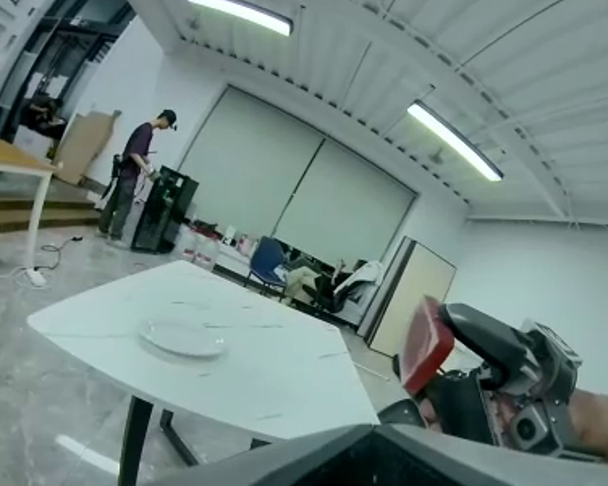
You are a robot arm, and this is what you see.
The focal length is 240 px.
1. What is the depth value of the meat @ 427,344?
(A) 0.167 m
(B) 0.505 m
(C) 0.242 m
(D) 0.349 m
A
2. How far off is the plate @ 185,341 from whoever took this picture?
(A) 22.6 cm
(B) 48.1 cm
B
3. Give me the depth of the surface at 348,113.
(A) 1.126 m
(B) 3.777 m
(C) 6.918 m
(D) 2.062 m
B
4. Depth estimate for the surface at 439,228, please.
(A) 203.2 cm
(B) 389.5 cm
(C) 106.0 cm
B
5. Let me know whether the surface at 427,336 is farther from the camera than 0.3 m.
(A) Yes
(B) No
B
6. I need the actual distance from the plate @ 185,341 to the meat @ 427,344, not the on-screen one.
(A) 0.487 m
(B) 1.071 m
A
